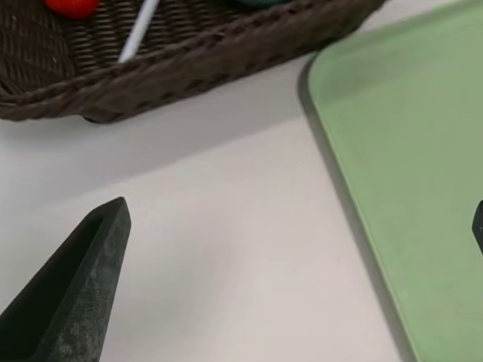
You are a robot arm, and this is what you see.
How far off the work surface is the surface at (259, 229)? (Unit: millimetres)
0 mm
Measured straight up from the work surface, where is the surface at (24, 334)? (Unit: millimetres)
257 mm
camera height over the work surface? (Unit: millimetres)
333 mm
